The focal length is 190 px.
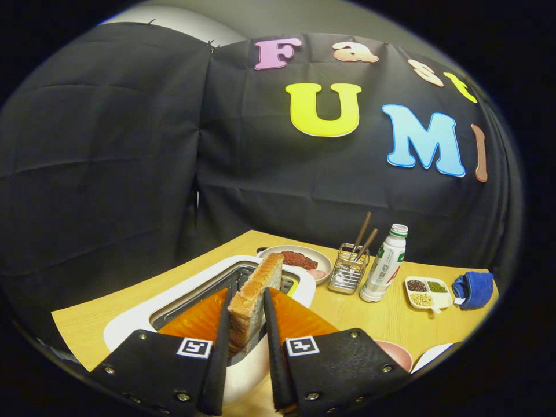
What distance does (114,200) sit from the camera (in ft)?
1.825

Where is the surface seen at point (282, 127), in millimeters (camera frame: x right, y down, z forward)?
(30, -405, 758)

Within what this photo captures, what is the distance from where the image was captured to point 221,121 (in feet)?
2.843

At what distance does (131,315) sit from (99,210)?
2.330 feet

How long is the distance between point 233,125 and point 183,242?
0.765 m

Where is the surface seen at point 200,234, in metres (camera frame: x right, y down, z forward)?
(-0.433, 0.166, 0.997)

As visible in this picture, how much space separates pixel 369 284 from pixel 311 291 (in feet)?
0.858

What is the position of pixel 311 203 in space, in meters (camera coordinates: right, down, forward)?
(0.133, -0.023, 0.748)

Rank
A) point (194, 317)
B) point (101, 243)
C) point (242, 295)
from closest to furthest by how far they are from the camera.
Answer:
point (194, 317)
point (242, 295)
point (101, 243)

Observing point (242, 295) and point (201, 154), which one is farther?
point (201, 154)

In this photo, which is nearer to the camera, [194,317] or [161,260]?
[194,317]

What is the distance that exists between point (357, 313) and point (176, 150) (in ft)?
3.330

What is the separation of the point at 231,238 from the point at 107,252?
0.610 meters

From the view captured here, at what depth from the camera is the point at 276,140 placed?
776 mm

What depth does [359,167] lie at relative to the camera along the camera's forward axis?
0.662m

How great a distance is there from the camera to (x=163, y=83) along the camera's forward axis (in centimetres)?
61.0

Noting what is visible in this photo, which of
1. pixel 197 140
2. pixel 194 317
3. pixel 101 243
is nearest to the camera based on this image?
pixel 194 317

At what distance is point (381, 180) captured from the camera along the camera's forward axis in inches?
24.93

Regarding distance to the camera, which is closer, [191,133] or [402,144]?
[402,144]

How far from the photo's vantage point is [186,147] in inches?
33.59

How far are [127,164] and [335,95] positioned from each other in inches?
37.38

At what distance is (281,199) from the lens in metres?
0.794

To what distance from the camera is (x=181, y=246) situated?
92.4 centimetres
